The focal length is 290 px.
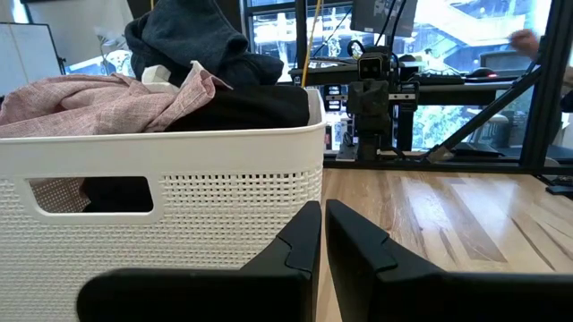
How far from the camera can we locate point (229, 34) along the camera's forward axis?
0.929 feet

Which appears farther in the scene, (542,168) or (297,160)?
(542,168)

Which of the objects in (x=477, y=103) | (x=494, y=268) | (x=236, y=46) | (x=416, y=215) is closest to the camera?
(x=236, y=46)

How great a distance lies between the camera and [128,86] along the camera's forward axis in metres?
0.311

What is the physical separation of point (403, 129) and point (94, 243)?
1.405 metres

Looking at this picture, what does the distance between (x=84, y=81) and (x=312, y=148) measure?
0.272 meters

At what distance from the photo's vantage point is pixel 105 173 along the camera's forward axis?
0.583 feet

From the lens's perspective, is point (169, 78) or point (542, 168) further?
point (542, 168)

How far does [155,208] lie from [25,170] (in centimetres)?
8.3

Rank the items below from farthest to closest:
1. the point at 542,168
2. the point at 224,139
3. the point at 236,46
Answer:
1. the point at 542,168
2. the point at 236,46
3. the point at 224,139

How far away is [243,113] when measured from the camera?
0.252 m

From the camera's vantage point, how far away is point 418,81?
115.9 cm

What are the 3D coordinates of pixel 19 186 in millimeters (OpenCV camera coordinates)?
(-173, 15, 184)

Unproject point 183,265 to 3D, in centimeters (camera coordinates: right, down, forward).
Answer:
(-7.3, 7.0, 19.8)

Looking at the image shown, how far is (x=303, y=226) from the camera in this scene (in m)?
0.079

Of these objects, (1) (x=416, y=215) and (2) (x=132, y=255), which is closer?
(2) (x=132, y=255)

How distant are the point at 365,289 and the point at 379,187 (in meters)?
0.678

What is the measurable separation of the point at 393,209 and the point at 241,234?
468mm

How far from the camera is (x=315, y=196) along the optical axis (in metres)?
0.187

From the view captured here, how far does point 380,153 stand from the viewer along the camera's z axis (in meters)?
0.846

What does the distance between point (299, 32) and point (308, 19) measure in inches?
3.28

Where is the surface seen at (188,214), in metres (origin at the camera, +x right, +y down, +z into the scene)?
(-0.064, 0.032, 0.184)

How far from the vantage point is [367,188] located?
0.703 metres
